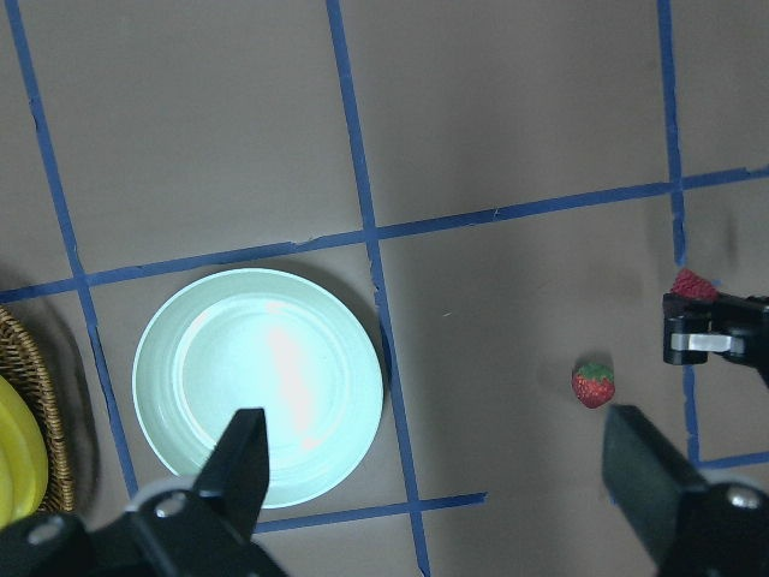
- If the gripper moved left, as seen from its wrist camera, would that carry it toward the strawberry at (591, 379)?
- No
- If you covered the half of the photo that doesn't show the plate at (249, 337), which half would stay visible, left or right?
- Left
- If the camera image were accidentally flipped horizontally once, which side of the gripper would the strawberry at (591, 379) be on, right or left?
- Left
